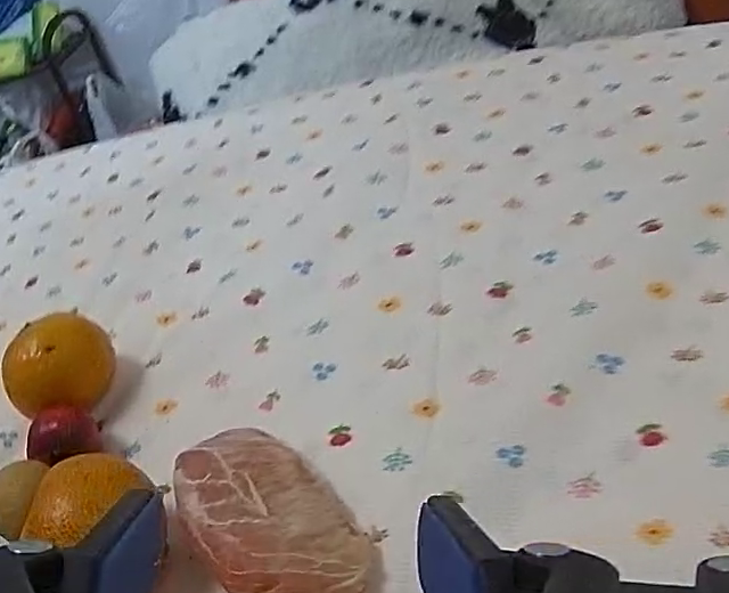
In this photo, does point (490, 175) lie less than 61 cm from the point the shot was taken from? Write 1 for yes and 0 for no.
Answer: 1
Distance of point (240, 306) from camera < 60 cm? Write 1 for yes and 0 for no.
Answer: 1
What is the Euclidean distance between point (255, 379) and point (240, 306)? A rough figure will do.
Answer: 4 cm
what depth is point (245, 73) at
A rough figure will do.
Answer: 70 cm
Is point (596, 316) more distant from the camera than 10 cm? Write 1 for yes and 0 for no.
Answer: 1
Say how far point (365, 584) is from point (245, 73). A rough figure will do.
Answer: 57 cm
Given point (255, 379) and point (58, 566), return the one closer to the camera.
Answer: point (58, 566)
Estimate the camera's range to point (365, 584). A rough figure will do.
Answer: 19 cm
